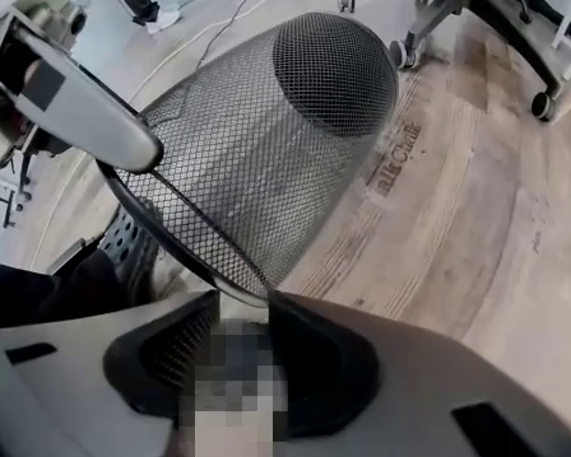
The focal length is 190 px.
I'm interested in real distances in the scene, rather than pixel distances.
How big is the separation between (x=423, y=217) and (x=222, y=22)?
3.186ft

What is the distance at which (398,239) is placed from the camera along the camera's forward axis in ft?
0.86

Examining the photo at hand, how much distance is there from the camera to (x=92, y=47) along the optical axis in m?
0.61

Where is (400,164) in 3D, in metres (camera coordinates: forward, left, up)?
(0.283, -0.185, 0.094)

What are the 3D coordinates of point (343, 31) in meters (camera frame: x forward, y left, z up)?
(0.127, -0.065, 0.179)

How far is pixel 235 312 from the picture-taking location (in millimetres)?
277

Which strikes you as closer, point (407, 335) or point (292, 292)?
point (407, 335)

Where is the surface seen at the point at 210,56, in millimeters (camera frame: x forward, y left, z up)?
(443, 218, 550)

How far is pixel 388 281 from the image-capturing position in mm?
255

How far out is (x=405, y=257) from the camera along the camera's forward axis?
0.26 m

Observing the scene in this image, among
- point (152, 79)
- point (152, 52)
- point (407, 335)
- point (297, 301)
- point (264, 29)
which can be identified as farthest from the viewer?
point (152, 52)

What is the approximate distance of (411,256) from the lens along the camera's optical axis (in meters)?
0.26

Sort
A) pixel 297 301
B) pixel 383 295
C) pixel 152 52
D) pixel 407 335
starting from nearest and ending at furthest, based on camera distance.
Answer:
pixel 407 335, pixel 297 301, pixel 383 295, pixel 152 52

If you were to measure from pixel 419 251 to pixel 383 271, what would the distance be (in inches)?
2.39

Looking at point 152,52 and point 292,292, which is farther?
point 152,52

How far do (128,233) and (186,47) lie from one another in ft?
2.54

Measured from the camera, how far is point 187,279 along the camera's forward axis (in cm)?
29.8

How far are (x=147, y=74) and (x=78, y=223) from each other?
654 mm

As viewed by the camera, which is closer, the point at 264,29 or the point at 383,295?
the point at 383,295

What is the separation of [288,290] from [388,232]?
6.28 inches

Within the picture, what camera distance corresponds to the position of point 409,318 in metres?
0.24

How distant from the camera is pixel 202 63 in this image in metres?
0.44

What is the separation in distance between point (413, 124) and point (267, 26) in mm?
572
